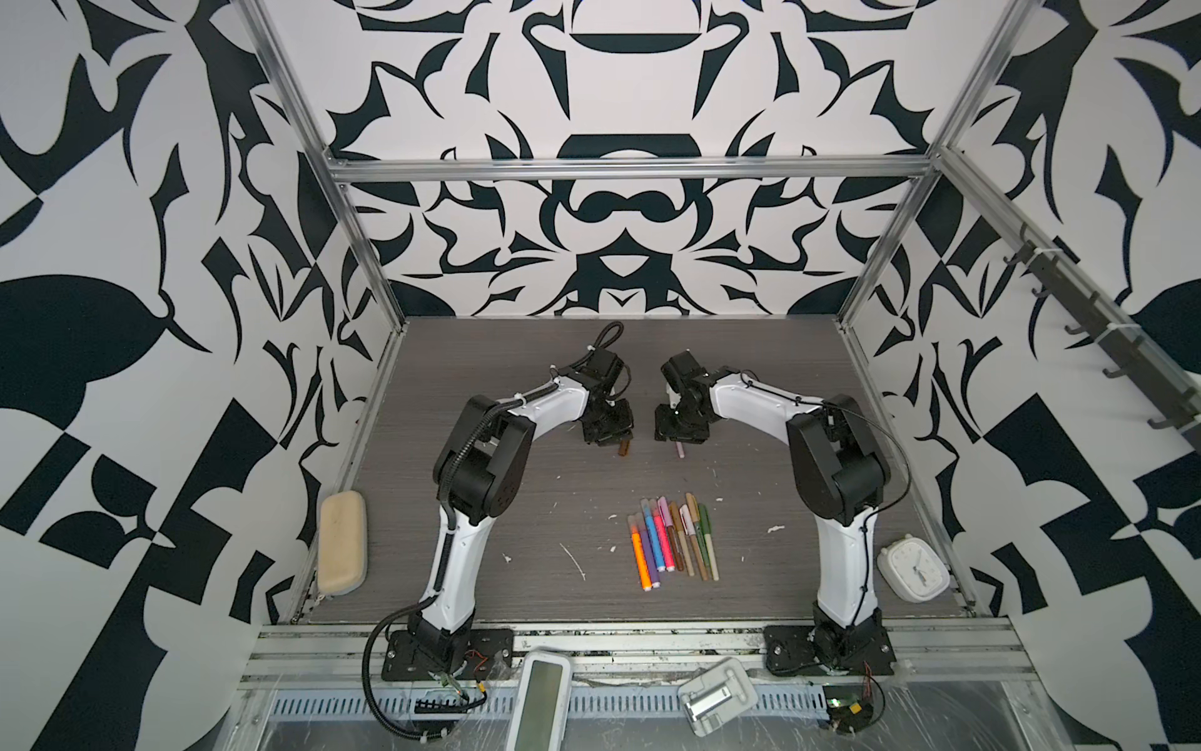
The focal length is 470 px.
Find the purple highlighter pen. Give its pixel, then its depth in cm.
(650, 558), 84.0 cm
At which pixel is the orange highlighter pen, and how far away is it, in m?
(640, 558), 0.841 m
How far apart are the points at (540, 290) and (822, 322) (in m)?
0.75
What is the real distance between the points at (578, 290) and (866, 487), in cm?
82.9
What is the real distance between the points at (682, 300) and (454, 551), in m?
0.86
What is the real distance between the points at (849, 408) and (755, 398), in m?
0.12
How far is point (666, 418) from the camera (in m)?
0.91
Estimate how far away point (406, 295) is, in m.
1.22
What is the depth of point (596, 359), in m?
0.85
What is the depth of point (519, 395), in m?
0.62
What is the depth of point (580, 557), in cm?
85.0
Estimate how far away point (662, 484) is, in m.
0.94
